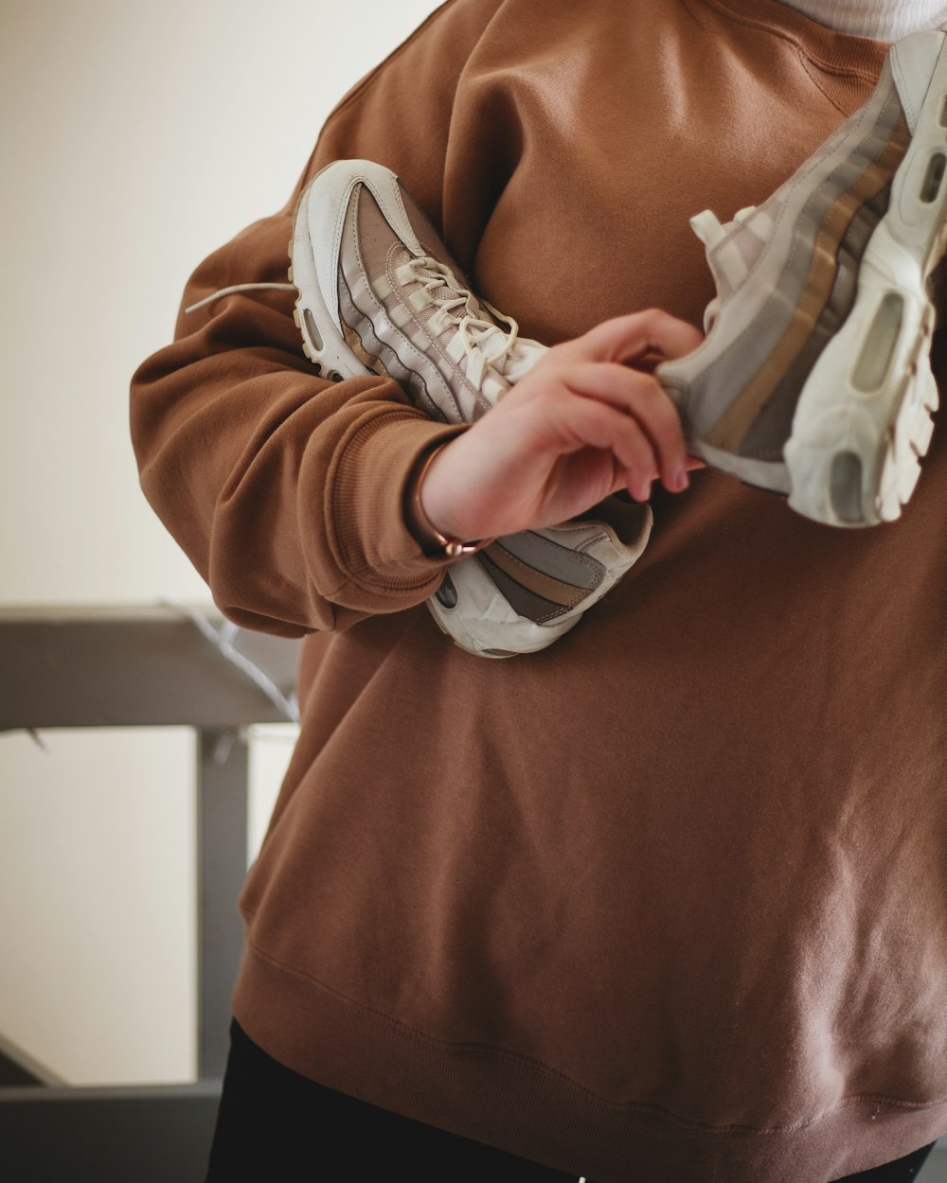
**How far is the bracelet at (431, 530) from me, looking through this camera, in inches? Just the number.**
24.2

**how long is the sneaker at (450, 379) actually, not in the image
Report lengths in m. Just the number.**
0.266

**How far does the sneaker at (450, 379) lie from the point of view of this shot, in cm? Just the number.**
66.9

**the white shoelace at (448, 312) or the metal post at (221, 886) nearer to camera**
white shoelace

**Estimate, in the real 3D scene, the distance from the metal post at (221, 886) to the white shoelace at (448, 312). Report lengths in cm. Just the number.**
77.1

